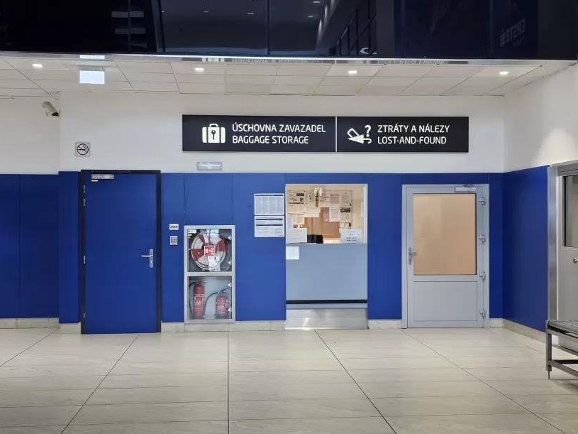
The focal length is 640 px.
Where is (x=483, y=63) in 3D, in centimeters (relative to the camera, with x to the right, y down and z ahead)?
(200, -158, 657)

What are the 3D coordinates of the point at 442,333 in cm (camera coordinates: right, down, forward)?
(193, 146, 799)

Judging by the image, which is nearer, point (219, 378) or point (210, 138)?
point (219, 378)

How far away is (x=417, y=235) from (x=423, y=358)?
224cm

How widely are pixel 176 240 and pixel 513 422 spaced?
15.8ft

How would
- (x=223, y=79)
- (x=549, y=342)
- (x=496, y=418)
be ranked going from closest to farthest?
1. (x=496, y=418)
2. (x=549, y=342)
3. (x=223, y=79)

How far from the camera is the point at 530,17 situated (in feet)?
21.4

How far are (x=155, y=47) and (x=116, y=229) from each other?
264 cm

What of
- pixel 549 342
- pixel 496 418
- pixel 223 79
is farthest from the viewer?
pixel 223 79

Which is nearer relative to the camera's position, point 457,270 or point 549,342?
point 549,342

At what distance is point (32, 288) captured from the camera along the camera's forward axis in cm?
841

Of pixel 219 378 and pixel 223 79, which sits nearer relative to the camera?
pixel 219 378

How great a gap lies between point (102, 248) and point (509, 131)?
17.7ft

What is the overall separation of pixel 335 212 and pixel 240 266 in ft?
5.48

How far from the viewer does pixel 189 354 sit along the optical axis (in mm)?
6751

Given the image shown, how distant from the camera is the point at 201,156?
8117 mm

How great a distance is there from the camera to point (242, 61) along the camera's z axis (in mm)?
6440

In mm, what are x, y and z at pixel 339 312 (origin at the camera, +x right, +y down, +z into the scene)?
(659, 1254, 8340)

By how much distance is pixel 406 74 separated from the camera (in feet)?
23.0

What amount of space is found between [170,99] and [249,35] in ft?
6.66

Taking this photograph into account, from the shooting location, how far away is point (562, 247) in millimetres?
6990

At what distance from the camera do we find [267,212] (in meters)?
8.17

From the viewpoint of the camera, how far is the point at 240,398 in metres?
5.02
